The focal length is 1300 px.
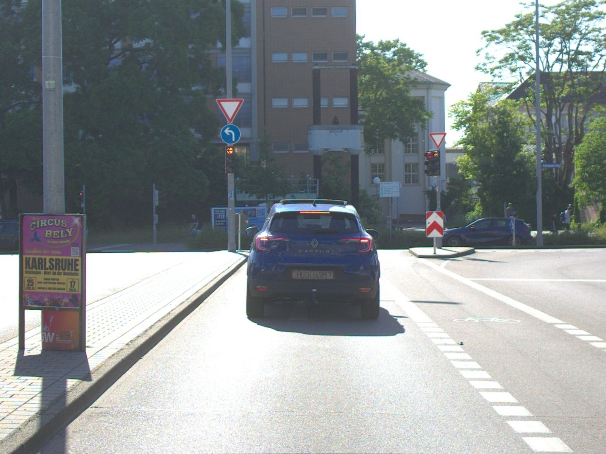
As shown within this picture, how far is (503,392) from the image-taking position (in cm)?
1092

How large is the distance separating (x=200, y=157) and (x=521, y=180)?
22.5 metres

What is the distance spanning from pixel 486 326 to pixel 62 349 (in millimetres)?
6679

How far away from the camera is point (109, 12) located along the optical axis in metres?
76.7

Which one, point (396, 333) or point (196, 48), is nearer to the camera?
point (396, 333)

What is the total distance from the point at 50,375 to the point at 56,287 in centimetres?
167

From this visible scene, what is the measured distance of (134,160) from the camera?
75954 millimetres

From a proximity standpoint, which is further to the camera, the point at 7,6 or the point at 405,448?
the point at 7,6

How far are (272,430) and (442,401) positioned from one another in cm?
188

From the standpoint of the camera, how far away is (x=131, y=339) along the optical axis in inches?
520

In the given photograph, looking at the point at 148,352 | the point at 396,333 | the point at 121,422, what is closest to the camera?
the point at 121,422

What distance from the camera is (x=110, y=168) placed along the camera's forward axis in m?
75.8

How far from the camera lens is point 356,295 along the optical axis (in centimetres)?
1658

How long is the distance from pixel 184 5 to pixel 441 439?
70.2 m

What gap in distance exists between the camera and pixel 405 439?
8728 millimetres

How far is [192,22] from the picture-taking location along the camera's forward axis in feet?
256

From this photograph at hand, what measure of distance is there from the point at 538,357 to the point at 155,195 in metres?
65.9

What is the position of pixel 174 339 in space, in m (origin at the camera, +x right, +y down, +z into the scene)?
(-1.44, 1.26, 14.54)

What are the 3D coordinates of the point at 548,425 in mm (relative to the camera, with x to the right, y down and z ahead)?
(1761, 1421, 9316)

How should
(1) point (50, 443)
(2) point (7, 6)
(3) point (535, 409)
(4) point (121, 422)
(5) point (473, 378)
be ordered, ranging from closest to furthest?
(1) point (50, 443) → (4) point (121, 422) → (3) point (535, 409) → (5) point (473, 378) → (2) point (7, 6)

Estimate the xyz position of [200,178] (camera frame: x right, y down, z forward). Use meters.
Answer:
(-6.19, -2.93, 78.48)

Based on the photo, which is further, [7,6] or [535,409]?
[7,6]

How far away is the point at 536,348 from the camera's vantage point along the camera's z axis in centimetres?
1434
